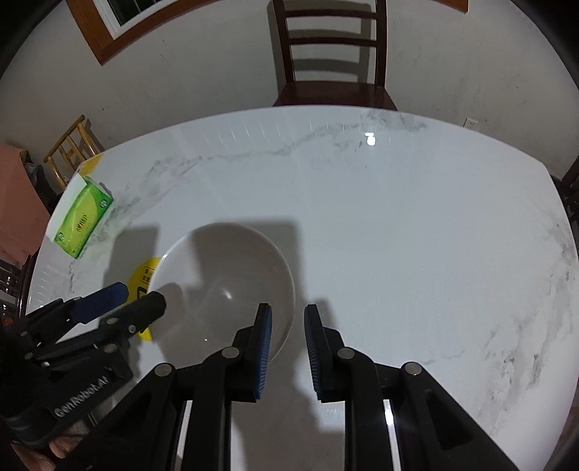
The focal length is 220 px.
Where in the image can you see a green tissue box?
(83, 221)

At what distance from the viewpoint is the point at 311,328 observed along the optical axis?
97 mm

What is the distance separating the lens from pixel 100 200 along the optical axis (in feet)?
0.899

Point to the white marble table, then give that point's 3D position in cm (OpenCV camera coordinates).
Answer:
[398, 217], at (11.5, -3.3, 20.4)

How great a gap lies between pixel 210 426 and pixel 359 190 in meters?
0.235

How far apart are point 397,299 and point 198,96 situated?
1061 mm

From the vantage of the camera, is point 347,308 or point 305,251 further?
point 305,251

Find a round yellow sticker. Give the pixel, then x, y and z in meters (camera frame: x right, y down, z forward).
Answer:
[145,272], at (-0.170, 0.026, 0.229)

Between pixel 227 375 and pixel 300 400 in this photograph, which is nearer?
pixel 227 375

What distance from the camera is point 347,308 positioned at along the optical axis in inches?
7.07

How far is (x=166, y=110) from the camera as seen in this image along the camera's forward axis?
0.814 metres

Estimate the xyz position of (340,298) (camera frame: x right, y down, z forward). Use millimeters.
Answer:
(47, 41, 184)

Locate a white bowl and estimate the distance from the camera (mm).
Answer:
[224,261], 166 mm

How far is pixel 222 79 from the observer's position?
0.694 metres

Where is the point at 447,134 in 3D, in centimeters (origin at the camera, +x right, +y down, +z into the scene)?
(25.1, -18.0, 24.2)

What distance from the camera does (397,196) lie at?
21.4 centimetres

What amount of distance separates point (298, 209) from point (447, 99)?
1002mm

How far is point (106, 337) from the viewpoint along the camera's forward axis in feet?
0.254

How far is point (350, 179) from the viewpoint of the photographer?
0.758ft

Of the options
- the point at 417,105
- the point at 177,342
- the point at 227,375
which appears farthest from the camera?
the point at 417,105

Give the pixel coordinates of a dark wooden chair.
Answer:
(333,54)

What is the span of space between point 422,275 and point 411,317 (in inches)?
1.64
